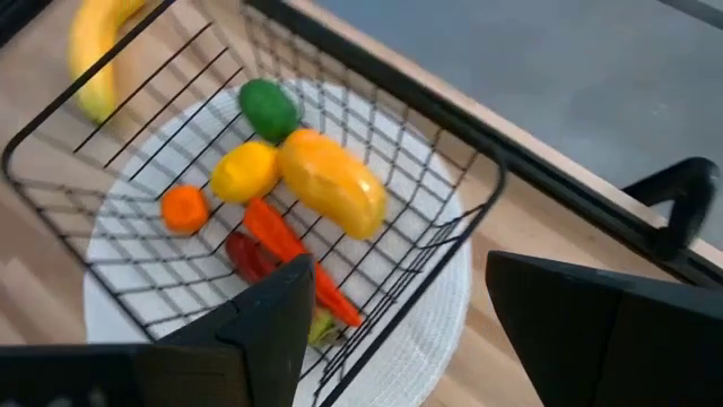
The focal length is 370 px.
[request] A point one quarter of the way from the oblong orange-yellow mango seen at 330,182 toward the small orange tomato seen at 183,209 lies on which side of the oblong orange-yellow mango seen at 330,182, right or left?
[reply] Left.
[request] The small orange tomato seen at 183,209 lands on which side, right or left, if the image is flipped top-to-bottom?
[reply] Left.
